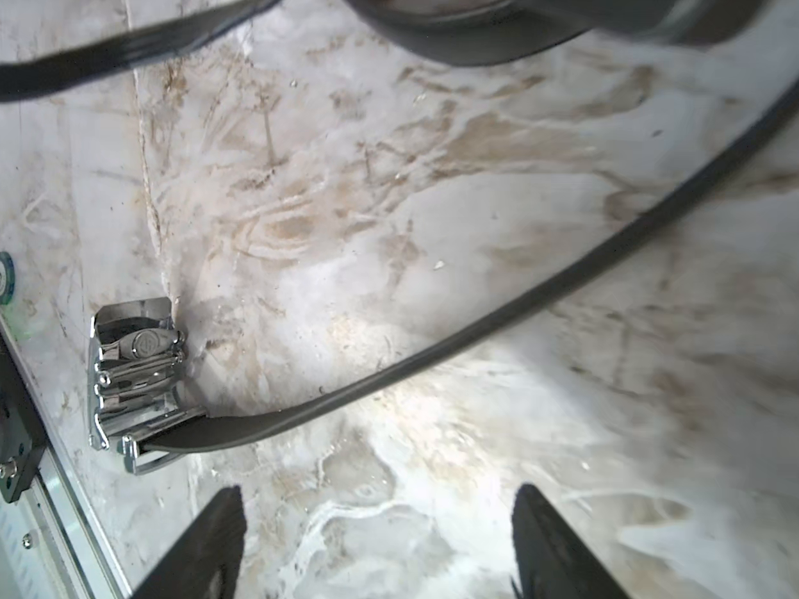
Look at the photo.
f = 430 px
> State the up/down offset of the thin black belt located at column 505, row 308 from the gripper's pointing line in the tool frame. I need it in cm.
1.0 centimetres up.
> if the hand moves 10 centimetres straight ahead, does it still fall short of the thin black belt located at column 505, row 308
No.
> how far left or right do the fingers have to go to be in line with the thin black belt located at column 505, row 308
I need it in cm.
4.3 centimetres to the right.
